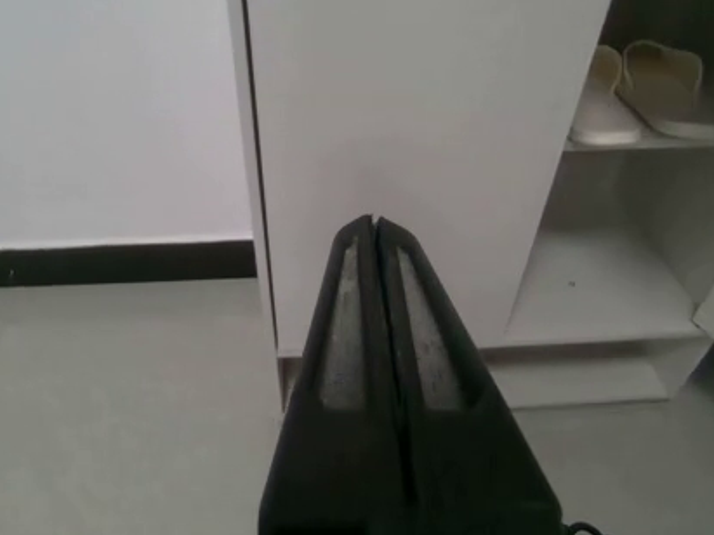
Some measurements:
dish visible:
no
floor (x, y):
(16, 410)
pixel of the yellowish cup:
yellowish cup not found
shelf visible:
yes
